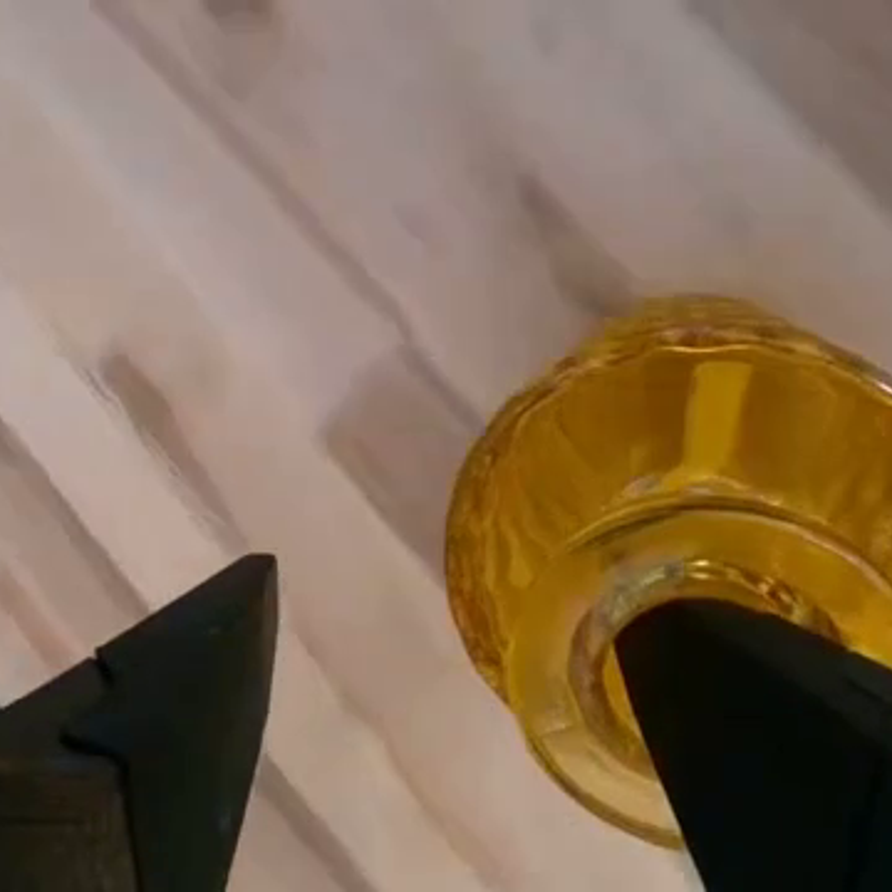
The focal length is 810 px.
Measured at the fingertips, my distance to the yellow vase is 3.7cm.
